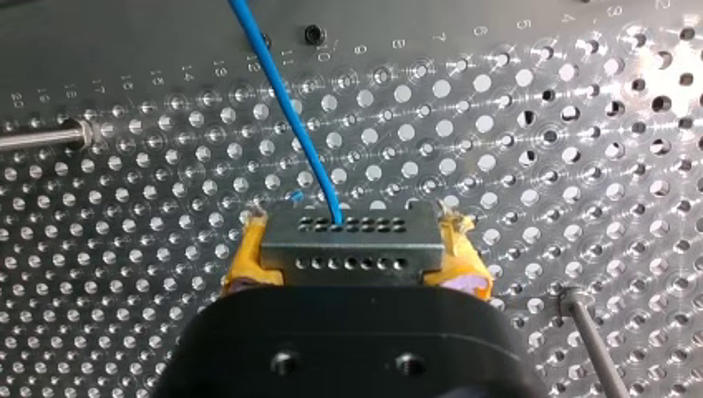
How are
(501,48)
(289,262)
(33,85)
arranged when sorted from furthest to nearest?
(33,85), (501,48), (289,262)

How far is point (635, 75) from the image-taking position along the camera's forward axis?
237 millimetres

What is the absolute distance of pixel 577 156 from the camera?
0.252m

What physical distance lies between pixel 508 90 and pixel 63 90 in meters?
0.260

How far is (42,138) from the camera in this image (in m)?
0.276

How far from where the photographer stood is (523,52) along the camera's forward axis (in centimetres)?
24.4

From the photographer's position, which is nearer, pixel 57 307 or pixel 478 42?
pixel 478 42

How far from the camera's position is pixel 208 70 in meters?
0.282

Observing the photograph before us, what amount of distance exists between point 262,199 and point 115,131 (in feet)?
0.329

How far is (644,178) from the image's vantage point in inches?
9.81

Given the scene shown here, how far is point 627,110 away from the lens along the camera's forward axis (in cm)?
24.2

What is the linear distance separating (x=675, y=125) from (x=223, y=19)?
23.6 centimetres

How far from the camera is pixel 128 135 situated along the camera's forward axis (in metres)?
0.303

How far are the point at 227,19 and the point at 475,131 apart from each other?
14.6cm

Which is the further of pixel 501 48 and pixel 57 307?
pixel 57 307

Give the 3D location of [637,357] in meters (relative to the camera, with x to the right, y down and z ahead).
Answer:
(0.156, 0.079, 0.275)

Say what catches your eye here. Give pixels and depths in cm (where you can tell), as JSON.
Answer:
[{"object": "grey connector", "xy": [352, 247], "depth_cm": 11.8}, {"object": "blue cable", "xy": [286, 108]}]

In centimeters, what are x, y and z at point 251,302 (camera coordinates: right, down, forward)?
(-1.8, 1.6, 9.0)
